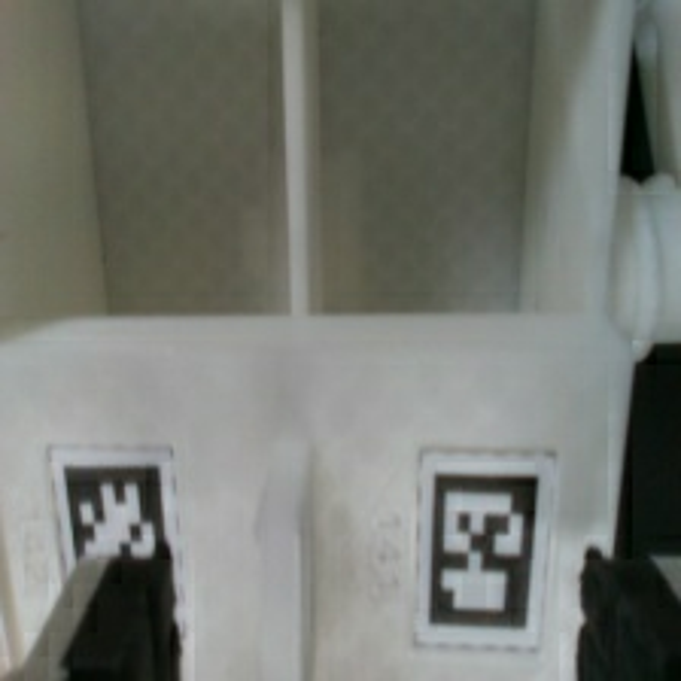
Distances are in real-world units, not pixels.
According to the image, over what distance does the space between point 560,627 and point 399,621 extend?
0.032 m

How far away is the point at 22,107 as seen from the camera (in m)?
0.113

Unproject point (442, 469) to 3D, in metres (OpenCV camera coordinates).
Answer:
(0.019, 0.015, 0.092)

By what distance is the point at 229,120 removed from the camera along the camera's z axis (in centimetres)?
13.6

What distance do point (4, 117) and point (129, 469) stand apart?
2.18 inches

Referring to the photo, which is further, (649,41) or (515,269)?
(515,269)

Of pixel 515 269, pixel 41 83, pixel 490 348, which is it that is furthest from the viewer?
pixel 515 269

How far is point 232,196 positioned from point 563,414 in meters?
0.095

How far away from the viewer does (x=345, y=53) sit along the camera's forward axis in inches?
5.22

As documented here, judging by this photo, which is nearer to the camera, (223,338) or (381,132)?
(223,338)

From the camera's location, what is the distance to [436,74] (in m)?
0.133

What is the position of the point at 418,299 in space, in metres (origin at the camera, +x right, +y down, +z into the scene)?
(0.022, -0.006, 0.145)

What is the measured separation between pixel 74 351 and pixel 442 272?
9.6cm

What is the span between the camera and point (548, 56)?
11.8 centimetres

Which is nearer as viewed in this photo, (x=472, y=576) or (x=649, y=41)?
(x=472, y=576)

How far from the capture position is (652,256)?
9.9 cm

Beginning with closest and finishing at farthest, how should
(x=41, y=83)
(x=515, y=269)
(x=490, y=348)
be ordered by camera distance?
1. (x=490, y=348)
2. (x=41, y=83)
3. (x=515, y=269)

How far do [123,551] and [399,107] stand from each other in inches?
3.67

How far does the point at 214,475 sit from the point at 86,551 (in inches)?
1.17

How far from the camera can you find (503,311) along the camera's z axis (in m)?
0.145

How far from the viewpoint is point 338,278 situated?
14.4 centimetres

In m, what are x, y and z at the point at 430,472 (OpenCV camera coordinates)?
(0.016, 0.015, 0.092)

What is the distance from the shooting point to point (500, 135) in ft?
0.445
